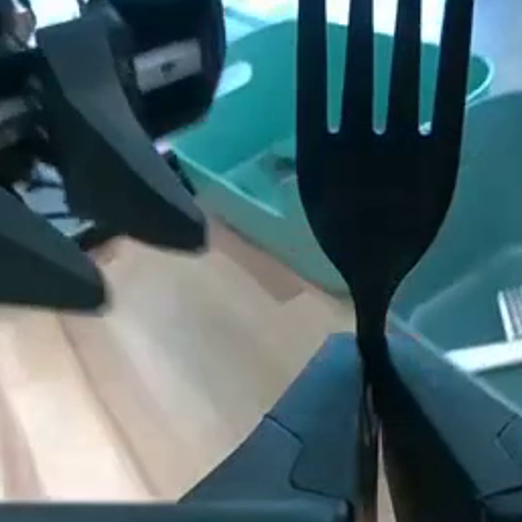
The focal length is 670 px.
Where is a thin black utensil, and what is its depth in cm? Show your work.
Location: (378, 175)
Opposite edges: (298, 128), (460, 136)
Size in the image = √((460 - 298)² + (136 - 128)²) = 162 px
Actual size ≈ 2.4 cm
Depth = focal length · actual size / size in the image = 670 · 2.4 / 162 = 9.9 cm
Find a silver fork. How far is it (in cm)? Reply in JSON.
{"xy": [518, 313], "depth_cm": 42.3}
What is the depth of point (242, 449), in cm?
6.8
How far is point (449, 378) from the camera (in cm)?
8.8
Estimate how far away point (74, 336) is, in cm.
51.9
